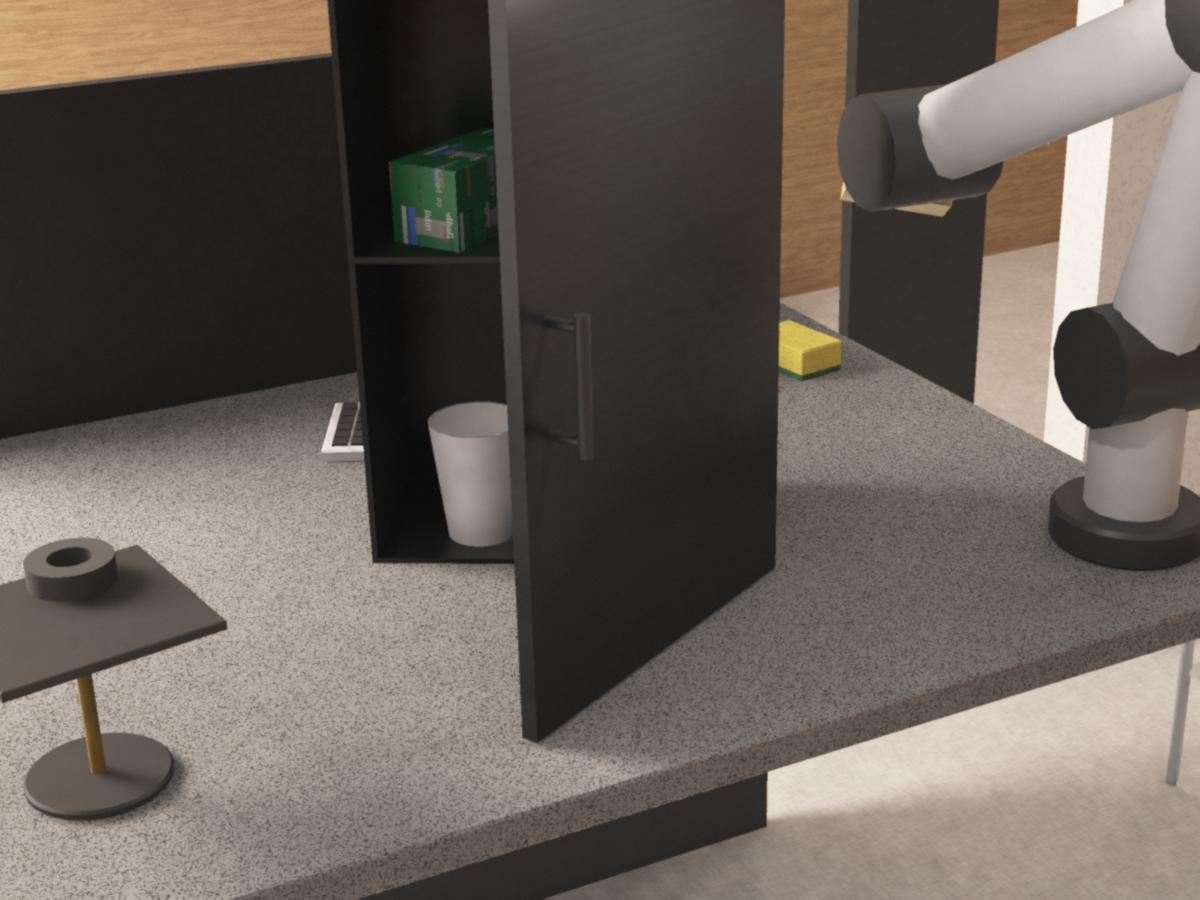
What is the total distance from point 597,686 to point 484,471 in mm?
281

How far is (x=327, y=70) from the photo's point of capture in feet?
6.330

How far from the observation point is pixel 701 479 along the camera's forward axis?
145.5 cm

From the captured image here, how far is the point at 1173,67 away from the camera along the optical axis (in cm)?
140.2

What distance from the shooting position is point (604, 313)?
50.88 inches

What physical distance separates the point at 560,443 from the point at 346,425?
63.9cm

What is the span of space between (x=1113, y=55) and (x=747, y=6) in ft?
0.991

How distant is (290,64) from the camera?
6.265ft

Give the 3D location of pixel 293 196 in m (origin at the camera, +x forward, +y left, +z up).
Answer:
(1.961, 0.328, 0.272)

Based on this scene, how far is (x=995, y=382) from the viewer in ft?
13.673

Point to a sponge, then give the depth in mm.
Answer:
[807,352], 1997 mm

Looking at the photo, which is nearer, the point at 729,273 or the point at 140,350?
the point at 729,273

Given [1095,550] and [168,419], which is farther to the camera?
[168,419]

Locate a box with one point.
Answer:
(447, 194)

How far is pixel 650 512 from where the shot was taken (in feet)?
4.600

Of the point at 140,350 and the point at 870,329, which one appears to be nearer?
the point at 140,350

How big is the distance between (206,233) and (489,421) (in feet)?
1.512

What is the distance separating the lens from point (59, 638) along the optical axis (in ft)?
4.034

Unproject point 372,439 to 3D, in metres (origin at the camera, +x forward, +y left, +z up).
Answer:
(1.596, 0.198, 0.009)
